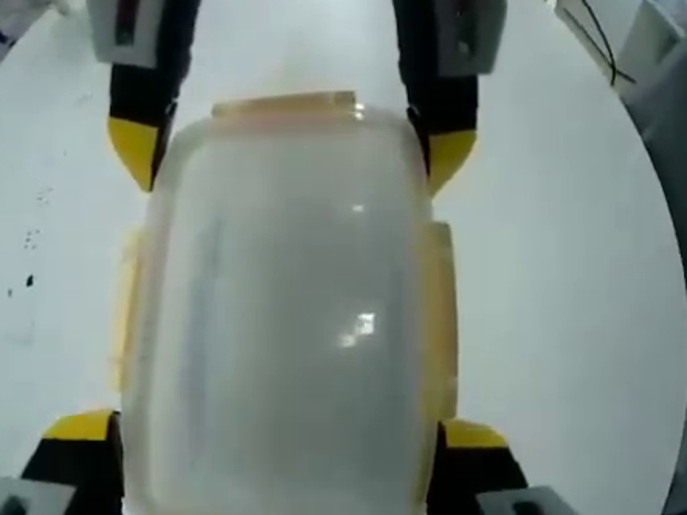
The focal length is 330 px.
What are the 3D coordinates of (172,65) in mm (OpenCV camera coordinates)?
(-51, -62, 81)

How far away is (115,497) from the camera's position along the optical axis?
0.166ft

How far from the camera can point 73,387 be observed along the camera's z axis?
0.501ft

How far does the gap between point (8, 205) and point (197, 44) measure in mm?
268

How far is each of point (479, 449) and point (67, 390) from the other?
24.3 centimetres

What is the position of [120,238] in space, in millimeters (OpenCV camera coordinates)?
(-151, -15, 187)

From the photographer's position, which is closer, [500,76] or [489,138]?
[489,138]

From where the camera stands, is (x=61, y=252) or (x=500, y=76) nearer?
(x=61, y=252)

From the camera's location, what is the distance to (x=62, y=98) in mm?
251

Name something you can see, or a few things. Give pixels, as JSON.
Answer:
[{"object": "clear plastic food container", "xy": [281, 332]}]

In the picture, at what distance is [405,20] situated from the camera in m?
0.083

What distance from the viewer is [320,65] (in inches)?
9.07

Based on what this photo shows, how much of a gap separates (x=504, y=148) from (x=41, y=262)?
0.369m

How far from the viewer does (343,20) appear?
253 millimetres

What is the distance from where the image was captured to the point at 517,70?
234 mm

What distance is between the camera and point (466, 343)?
0.535 feet

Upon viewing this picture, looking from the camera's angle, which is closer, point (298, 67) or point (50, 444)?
point (50, 444)

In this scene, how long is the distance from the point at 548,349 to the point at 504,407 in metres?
0.042
